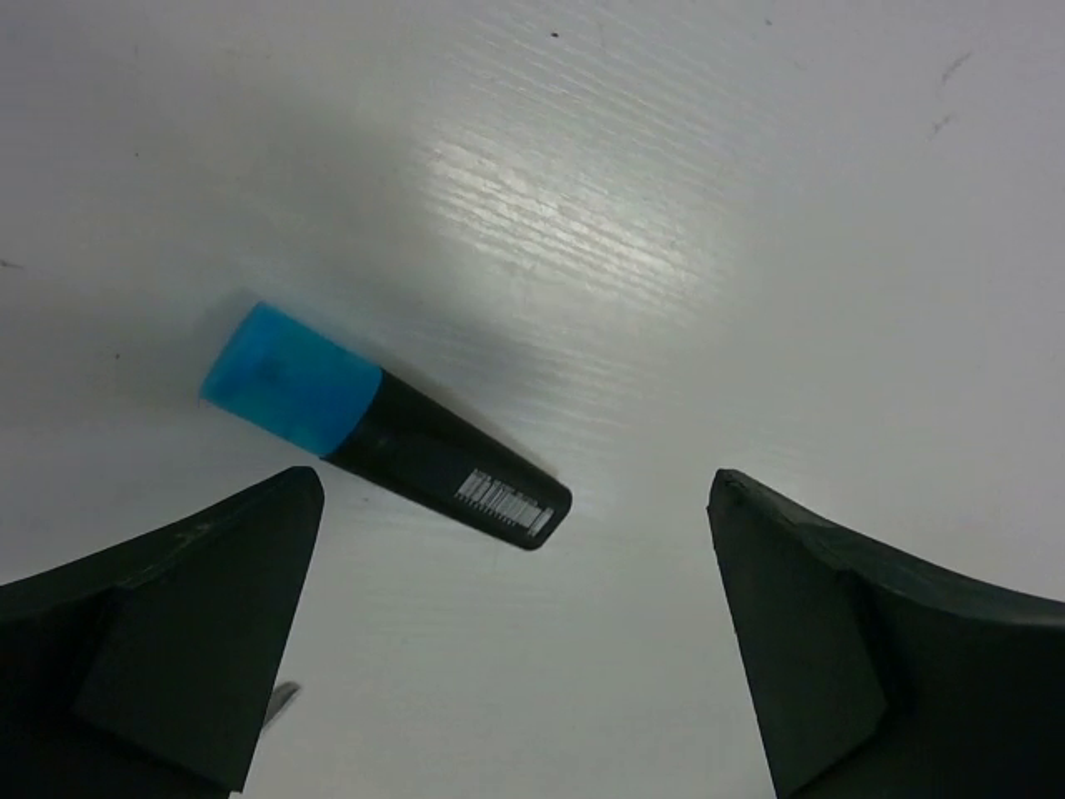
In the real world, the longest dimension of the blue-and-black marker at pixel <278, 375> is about 10 cm.
